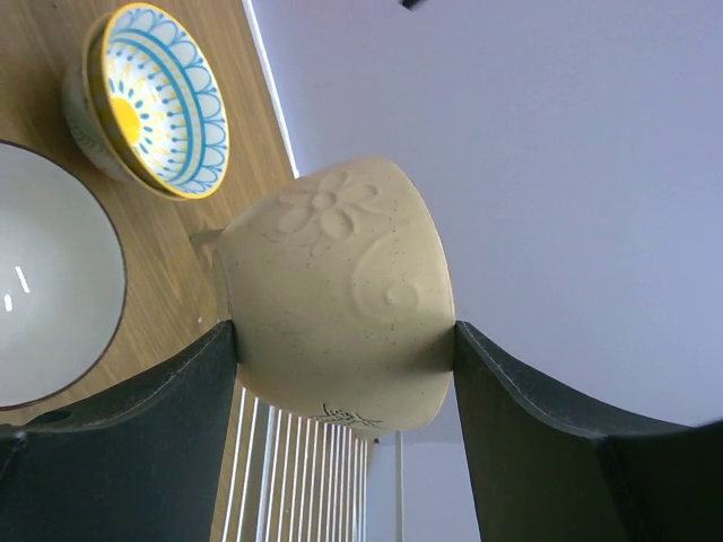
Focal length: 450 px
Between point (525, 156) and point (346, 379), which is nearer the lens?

point (346, 379)

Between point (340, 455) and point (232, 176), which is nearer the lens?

point (232, 176)

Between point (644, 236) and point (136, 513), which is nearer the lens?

point (136, 513)

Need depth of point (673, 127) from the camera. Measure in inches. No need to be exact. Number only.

21

